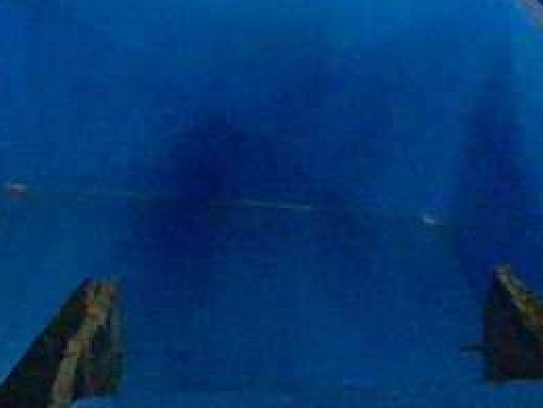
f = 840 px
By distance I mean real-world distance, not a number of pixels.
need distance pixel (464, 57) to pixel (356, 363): ~18.1 cm
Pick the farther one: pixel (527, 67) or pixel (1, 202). Pixel (1, 202)
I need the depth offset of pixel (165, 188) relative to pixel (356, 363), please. ~8.8 cm
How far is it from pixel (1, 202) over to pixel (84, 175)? ~5.2 cm
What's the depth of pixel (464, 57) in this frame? ~47.6 cm
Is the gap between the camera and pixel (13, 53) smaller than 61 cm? Yes
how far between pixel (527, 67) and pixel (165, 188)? ~22.6 cm
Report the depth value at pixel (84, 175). ~51.6 cm
